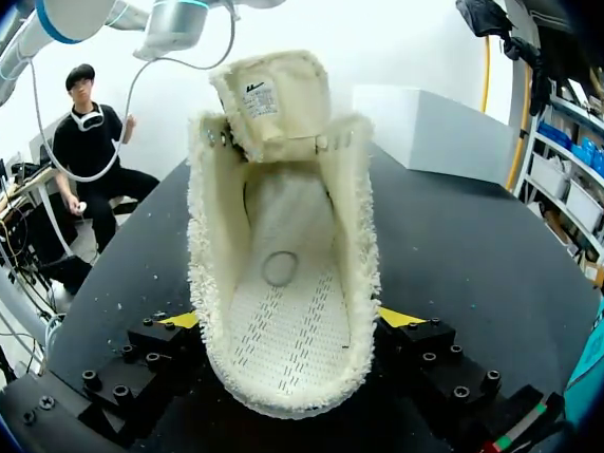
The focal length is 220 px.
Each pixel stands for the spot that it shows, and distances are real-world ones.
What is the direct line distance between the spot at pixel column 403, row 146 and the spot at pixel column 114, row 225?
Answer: Going straight from the spot at pixel column 403, row 146 to the spot at pixel column 114, row 225 covers 135 cm.
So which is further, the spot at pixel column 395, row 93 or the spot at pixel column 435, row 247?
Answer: Of the spot at pixel column 395, row 93 and the spot at pixel column 435, row 247, the one farther from the camera is the spot at pixel column 395, row 93.
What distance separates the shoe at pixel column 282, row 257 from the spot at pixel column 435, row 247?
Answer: The 3D distance between the shoe at pixel column 282, row 257 and the spot at pixel column 435, row 247 comes to 14 cm.
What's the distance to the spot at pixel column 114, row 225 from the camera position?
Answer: The spot at pixel column 114, row 225 lies at roughly 91 cm from the camera.
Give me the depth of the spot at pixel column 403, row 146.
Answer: In camera coordinates, the spot at pixel column 403, row 146 has a depth of 35 cm.
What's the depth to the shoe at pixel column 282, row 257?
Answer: The distance from the camera to the shoe at pixel column 282, row 257 is 15 cm.
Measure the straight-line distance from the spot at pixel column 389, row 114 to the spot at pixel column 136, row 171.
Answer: Going straight from the spot at pixel column 389, row 114 to the spot at pixel column 136, row 171 covers 140 cm.
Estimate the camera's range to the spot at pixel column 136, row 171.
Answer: The camera is separated from the spot at pixel column 136, row 171 by 108 cm.
